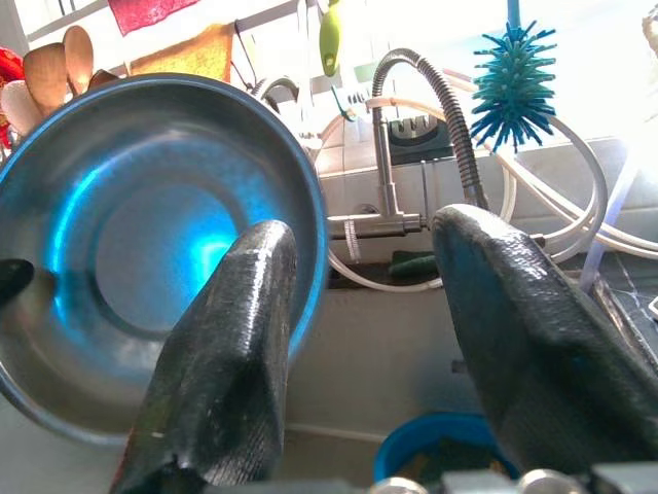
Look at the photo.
Along the camera's viewing axis, the point at x=561, y=185 is 431 mm out.
Between the point at x=351, y=139 and the point at x=515, y=216, the one more in the foreground is the point at x=515, y=216.
The point at x=85, y=204 sits 246 mm from the camera.
The distance from the camera to the point at x=430, y=71 is 326 mm.
